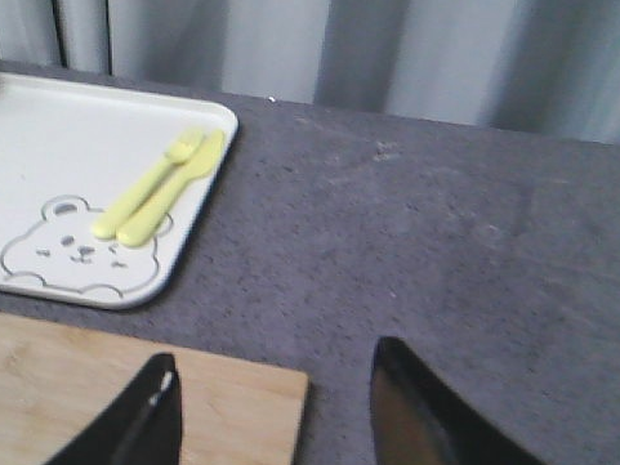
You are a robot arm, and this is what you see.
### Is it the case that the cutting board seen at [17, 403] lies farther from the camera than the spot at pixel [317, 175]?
no

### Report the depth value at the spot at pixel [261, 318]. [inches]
about 17 in

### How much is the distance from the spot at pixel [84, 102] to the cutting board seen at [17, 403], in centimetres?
about 35 cm

